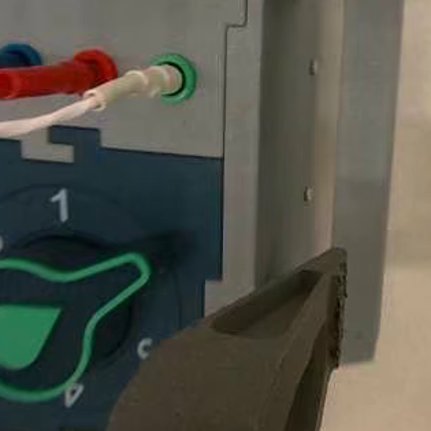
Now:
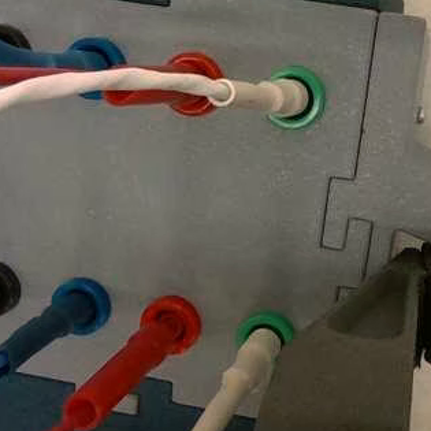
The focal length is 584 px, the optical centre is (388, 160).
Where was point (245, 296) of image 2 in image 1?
[151, 43]
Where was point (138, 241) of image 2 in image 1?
[61, 5]
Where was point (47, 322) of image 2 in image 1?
out of view
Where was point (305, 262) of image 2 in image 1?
[196, 6]
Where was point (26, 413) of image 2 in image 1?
out of view
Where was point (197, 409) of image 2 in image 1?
[123, 152]
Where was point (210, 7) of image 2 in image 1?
out of view
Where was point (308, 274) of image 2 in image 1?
[200, 16]
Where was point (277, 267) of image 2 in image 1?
[174, 14]
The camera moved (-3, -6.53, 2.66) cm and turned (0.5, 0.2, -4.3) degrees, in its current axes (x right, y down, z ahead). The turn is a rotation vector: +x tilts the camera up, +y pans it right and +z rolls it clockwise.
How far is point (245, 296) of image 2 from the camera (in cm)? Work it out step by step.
In image 1: (151, 43)
Lens distortion: small
Without the rotation = (151, 43) rotated by (-0.5, -0.2, 4.3) degrees = (158, 31)
Disparity in y = 31 - 296 = -265 px
Pixels from centre = 31 - 160 = -129 px
Depth = (focal length * move down - pixels from centre * move ahead) / disparity = (584 * (-6.53) - (-129) * 2.66) / (-265) = (-3813.52 - (-343.14)) / (-265) = -3470.38 / (-265) = 13.1 cm
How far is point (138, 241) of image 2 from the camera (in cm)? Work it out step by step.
In image 1: (61, 5)
Lens distortion: small
Without the rotation = (61, 5) rotated by (-0.5, -0.2, 4.3) degrees = (71, -14)
Disparity in y = -14 - 241 = -255 px
Pixels from centre = -14 - 160 = -174 px
Depth = (focal length * move down - pixels from centre * move ahead) / disparity = (584 * (-6.53) - (-174) * 2.66) / (-255) = (-3813.52 - (-462.84)) / (-255) = -3350.68 / (-255) = 13.1 cm
